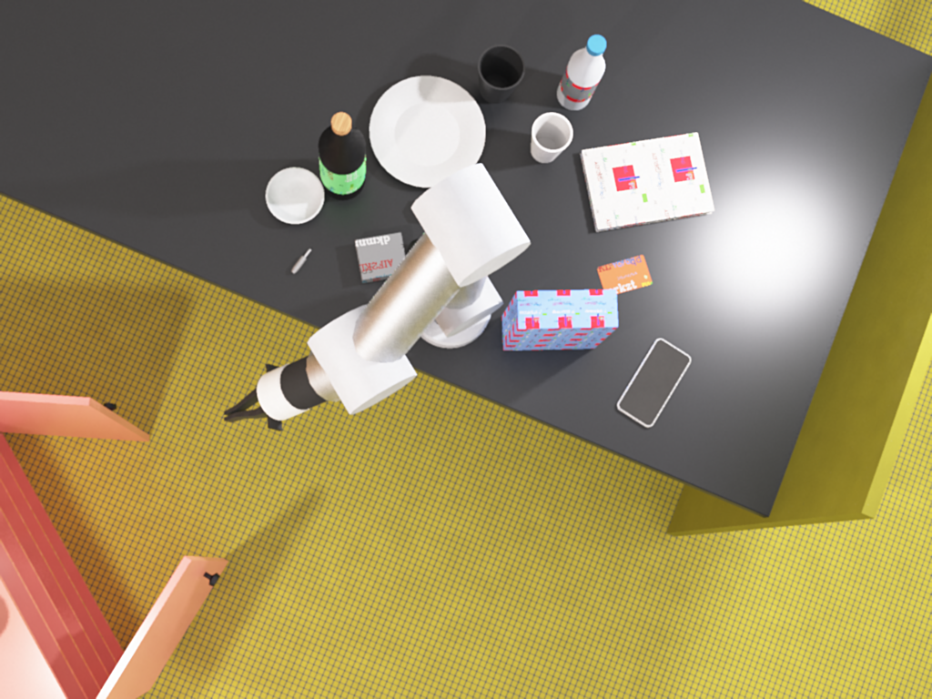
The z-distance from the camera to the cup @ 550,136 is 2.32 m.
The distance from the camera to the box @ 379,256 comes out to 2.25 m.
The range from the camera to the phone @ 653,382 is 2.27 m.
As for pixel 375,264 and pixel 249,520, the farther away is pixel 249,520.
